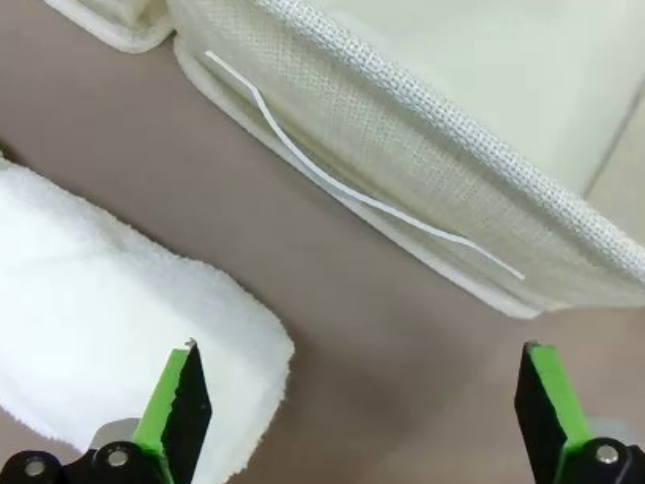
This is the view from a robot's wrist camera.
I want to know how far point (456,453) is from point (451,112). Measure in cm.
18.6 cm
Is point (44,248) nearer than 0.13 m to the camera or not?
no
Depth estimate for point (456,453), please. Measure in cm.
25.2 cm
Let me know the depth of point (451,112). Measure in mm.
121 mm
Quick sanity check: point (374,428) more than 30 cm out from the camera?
no
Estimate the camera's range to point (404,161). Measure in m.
0.156 m
